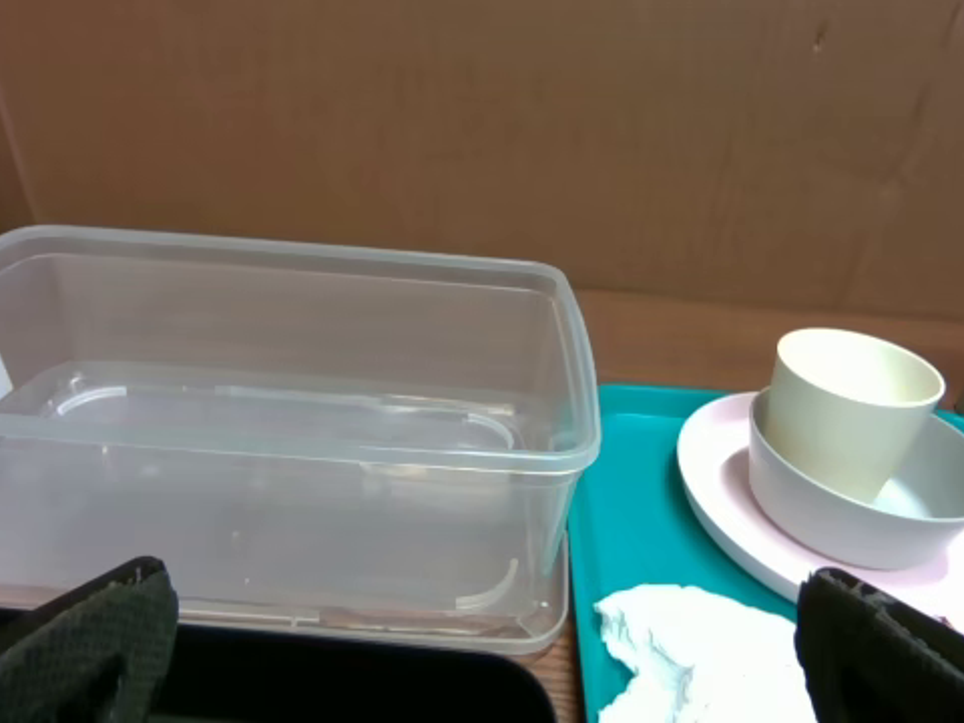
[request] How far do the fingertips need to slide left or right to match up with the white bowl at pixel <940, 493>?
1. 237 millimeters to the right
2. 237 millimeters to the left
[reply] 1.
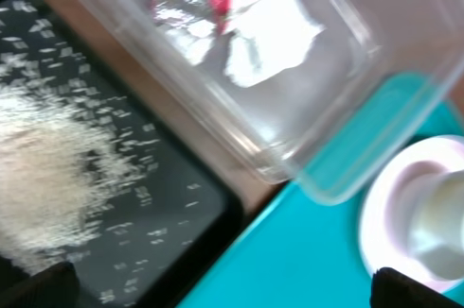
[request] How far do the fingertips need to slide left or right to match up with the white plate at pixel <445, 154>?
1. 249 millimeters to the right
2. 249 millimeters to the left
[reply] 1.
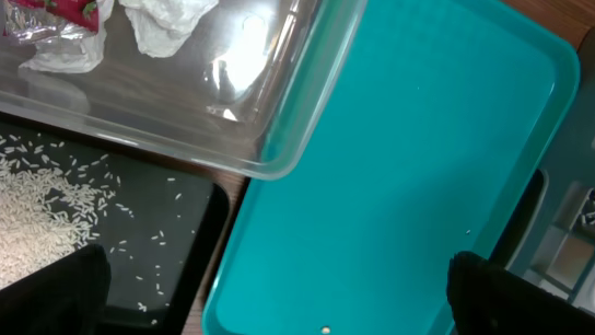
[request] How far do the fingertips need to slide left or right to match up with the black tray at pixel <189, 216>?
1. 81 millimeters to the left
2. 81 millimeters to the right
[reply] 1.
